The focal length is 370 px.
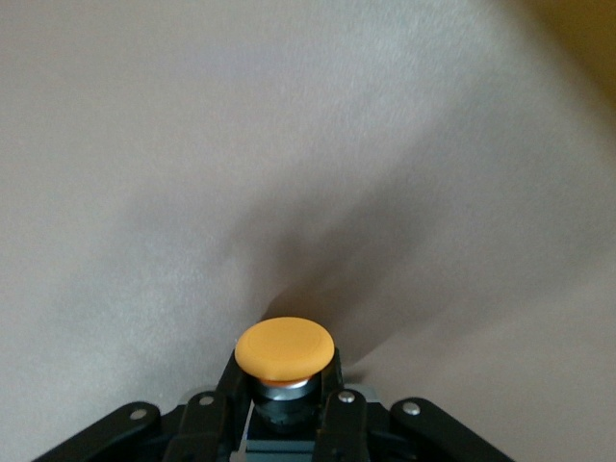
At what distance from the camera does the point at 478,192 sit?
14.9 cm

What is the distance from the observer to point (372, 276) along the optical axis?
16.0 cm

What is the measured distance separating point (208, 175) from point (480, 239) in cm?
11.6

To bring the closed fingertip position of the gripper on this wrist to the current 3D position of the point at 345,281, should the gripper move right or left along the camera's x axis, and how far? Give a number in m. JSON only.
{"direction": "right", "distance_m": 0.026}

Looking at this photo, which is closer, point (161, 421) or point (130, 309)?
point (161, 421)

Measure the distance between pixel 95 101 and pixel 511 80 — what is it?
0.536 ft

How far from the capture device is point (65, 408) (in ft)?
0.603

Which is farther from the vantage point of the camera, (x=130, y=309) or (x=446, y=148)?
(x=130, y=309)

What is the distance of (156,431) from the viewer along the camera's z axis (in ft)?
0.353

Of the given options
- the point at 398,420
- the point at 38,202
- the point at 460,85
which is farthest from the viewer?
the point at 38,202

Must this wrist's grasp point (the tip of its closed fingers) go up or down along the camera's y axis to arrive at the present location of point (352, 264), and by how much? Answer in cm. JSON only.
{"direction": "up", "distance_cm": 4.6}

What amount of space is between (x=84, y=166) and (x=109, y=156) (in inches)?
0.48

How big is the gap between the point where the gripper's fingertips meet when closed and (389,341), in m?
0.047

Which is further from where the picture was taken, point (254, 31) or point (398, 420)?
point (254, 31)

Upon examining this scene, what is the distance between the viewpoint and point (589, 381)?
164mm

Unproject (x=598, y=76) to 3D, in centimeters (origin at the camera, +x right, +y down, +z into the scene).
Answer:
(10.6, -5.7, 13.5)

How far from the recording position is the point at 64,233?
0.538ft

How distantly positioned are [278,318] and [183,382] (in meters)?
0.060

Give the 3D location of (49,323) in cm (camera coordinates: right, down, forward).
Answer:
(-12.3, 4.3, 17.4)

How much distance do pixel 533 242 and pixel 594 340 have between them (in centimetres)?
5.3

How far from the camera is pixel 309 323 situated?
0.156 m

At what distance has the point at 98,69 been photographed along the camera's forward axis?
0.148 meters

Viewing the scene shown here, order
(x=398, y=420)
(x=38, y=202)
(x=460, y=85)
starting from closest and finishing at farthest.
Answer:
1. (x=398, y=420)
2. (x=460, y=85)
3. (x=38, y=202)

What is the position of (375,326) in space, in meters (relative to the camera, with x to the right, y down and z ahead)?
(0.029, 0.042, 0.165)

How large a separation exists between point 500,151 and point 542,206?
0.028 m

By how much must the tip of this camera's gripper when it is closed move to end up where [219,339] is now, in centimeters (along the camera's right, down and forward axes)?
(-3.1, -1.1, 0.7)

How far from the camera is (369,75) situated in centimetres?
14.2
